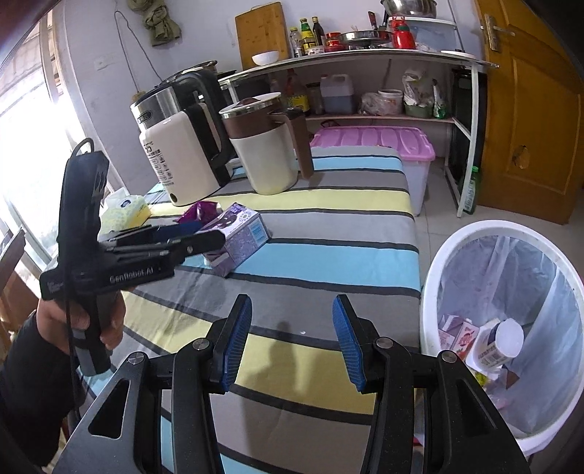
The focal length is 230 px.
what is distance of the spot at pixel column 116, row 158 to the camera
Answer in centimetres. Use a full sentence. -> Seen from the camera, the spot at pixel column 116, row 158 lies at a depth of 97.6 cm.
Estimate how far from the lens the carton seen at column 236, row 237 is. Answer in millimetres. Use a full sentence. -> From where the picture was taken, the carton seen at column 236, row 237 is about 221 mm away.
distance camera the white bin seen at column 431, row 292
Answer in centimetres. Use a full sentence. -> The distance between the lens and the white bin seen at column 431, row 292 is 15.2 cm.
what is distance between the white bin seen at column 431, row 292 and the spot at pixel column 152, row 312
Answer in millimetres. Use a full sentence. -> The estimated distance from the spot at pixel column 152, row 312 to the white bin seen at column 431, row 292 is 281 mm.
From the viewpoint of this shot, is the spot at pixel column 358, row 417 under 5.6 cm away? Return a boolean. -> False
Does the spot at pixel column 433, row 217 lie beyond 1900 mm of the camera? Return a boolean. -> False
